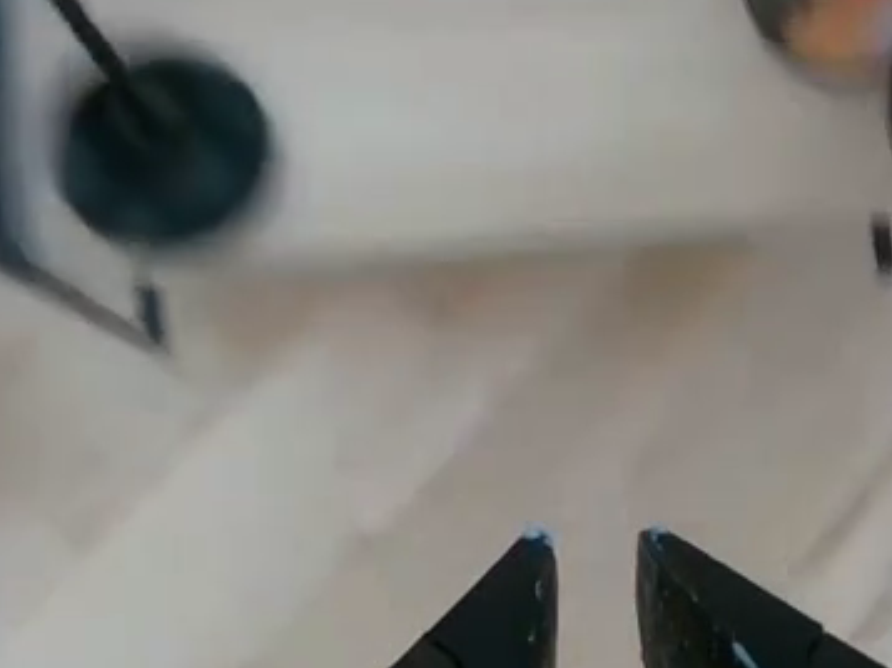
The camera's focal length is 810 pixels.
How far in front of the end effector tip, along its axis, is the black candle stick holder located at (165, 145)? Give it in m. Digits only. 0.17
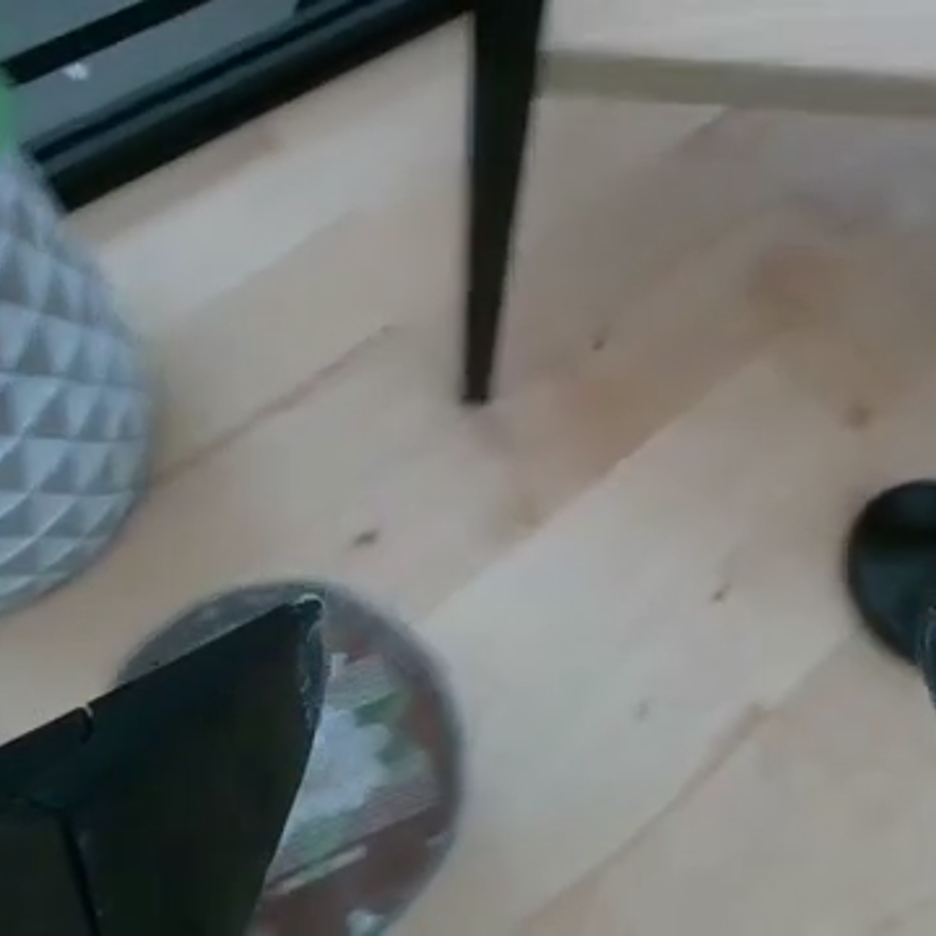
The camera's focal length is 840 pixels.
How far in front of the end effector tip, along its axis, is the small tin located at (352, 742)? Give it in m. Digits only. 0.11
